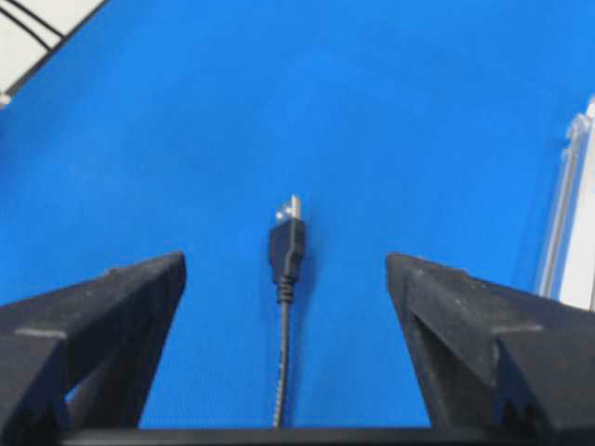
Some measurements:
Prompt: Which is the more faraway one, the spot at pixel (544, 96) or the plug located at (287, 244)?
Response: The spot at pixel (544, 96).

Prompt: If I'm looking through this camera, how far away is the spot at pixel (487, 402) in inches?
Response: About 4.6 inches.

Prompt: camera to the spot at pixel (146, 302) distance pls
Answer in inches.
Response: About 4.9 inches.

